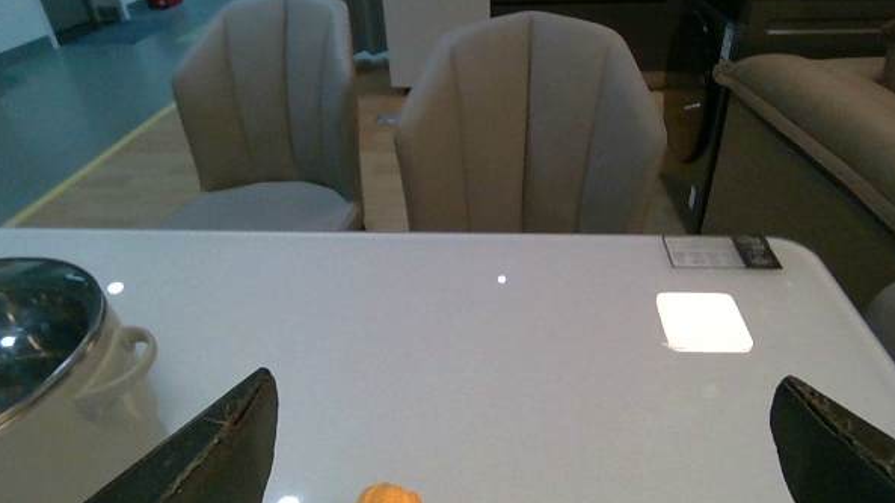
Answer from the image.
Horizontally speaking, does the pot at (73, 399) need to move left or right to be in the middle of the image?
Right
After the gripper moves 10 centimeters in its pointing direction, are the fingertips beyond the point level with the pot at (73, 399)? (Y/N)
N
